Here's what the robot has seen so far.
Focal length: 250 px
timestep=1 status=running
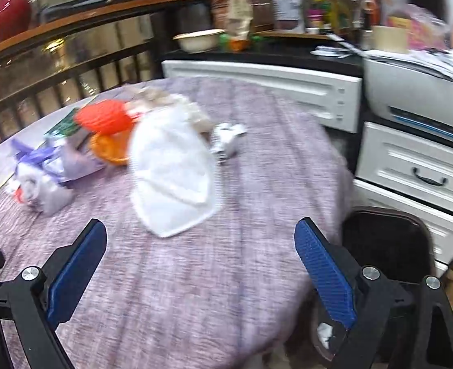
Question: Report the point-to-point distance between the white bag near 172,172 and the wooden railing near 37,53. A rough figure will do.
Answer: roughly 1483 millimeters

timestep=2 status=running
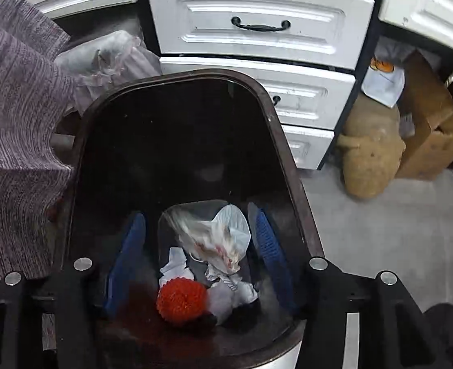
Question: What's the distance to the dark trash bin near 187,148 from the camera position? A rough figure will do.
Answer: roughly 377 millimeters

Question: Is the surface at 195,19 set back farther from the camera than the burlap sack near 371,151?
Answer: nope

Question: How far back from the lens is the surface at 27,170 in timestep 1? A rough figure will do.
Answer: roughly 228 millimeters

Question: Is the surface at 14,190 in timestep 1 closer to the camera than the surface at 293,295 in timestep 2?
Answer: nope

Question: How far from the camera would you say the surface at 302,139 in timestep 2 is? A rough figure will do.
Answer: roughly 649 millimeters

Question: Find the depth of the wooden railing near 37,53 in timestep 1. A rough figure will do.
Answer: roughly 1002 millimeters

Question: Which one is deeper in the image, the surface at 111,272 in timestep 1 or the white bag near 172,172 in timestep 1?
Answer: the white bag near 172,172 in timestep 1

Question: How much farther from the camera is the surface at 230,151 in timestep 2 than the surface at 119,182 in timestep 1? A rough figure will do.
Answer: 67 millimeters

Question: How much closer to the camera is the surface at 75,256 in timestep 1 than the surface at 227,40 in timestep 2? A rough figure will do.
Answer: 366 millimeters

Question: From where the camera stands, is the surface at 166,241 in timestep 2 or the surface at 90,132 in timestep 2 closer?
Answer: the surface at 90,132 in timestep 2

